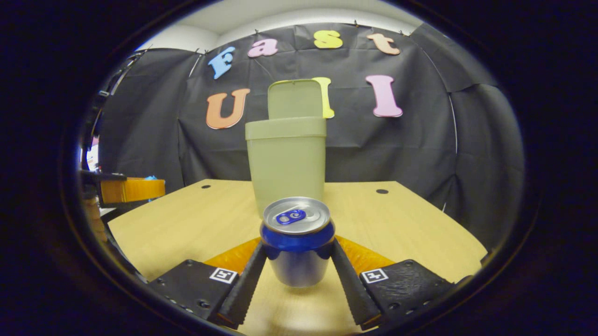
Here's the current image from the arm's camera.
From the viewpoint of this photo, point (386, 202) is 463 millimeters away.
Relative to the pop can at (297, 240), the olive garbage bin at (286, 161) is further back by 245 millimeters.
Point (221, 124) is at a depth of 787 millimeters.
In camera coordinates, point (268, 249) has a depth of 103 millimeters.
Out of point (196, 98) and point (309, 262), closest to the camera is point (309, 262).
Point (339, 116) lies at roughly 710 millimeters from the camera.
